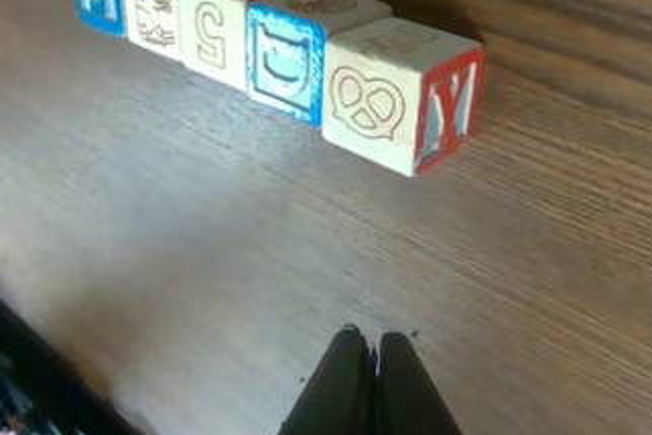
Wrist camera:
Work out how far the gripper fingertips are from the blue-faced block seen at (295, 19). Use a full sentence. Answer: The straight-line distance between the gripper tips and the blue-faced block seen at (295, 19) is 10.4 cm.
